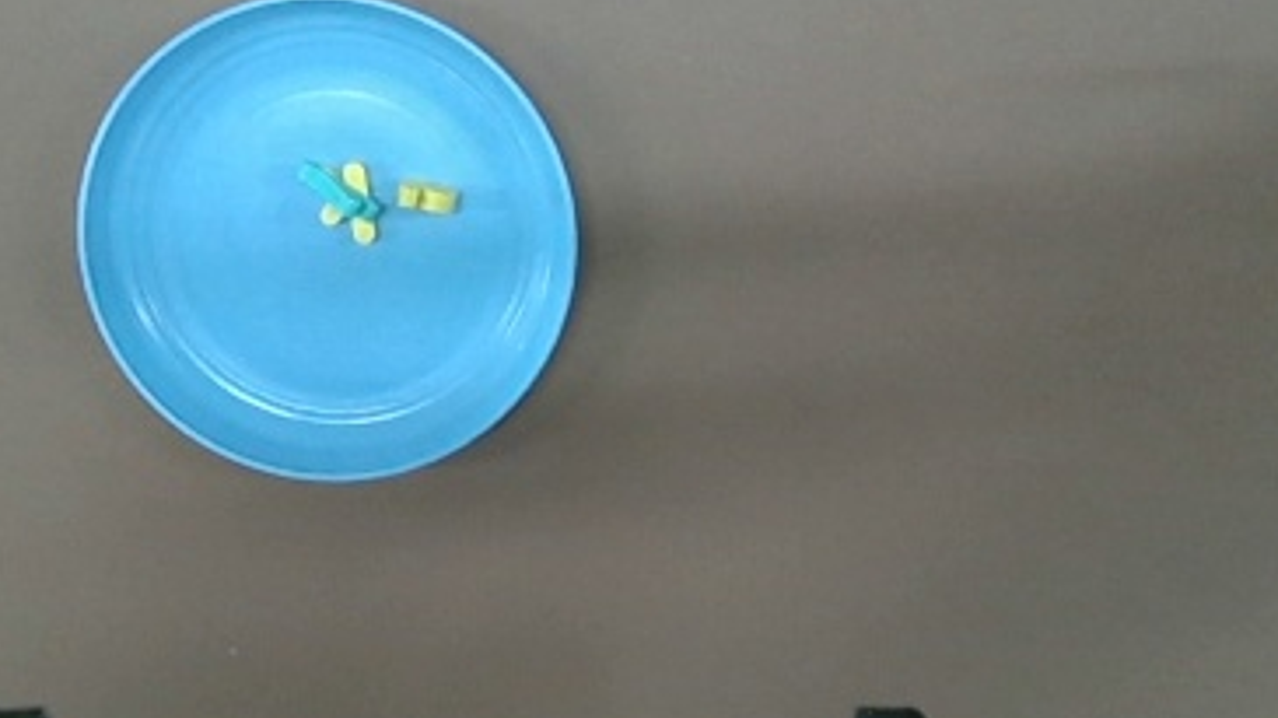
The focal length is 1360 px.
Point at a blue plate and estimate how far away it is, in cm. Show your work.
Location: (309, 351)
Endpoints: (82, 236), (575, 236)
Apparent size = 575 − 82 = 493 px
Real size ≈ 19.6 cm
Depth = focal length × real size / apparent size = 1360 × 19.6 / 493 = 54.1 cm
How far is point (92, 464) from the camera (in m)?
0.581
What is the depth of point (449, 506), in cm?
58.3
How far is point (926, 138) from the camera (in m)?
0.553
